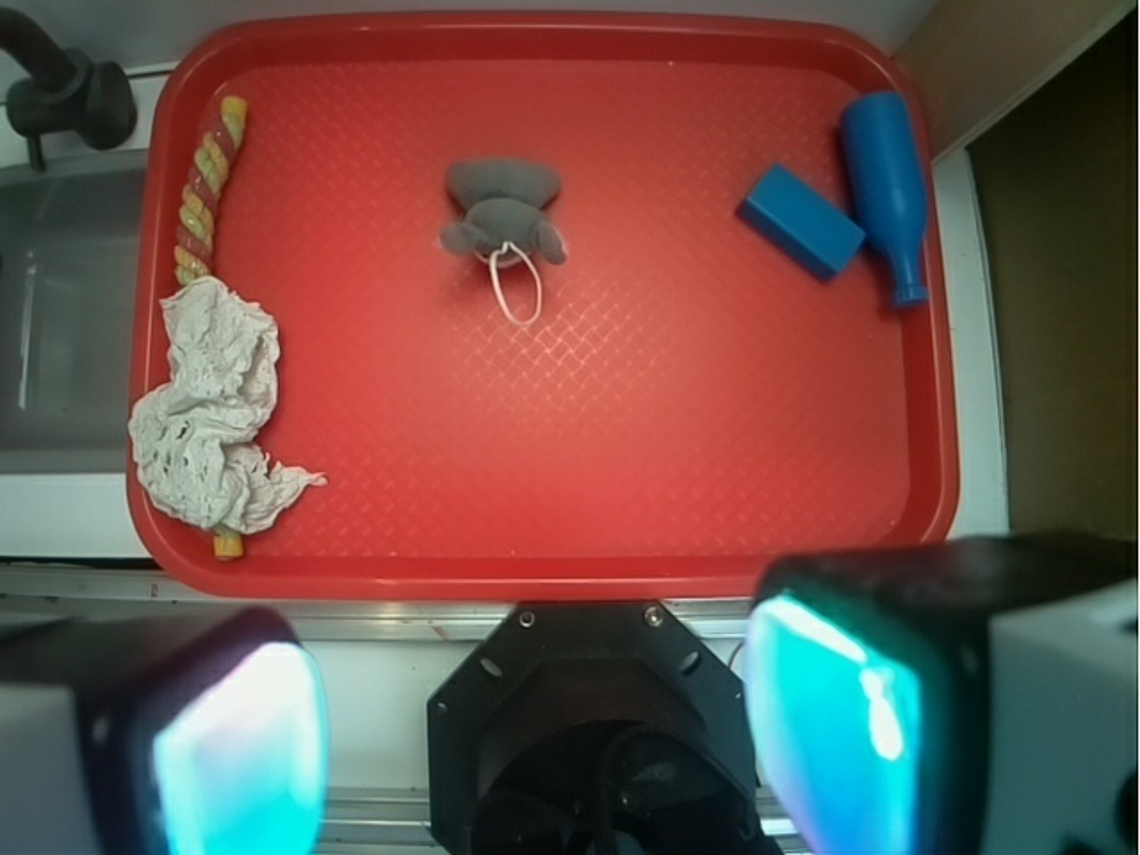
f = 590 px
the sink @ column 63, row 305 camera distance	318mm
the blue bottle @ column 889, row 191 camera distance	295mm
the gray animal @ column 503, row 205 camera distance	292mm
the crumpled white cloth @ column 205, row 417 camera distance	284mm
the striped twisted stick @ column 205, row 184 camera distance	307mm
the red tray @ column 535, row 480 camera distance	307mm
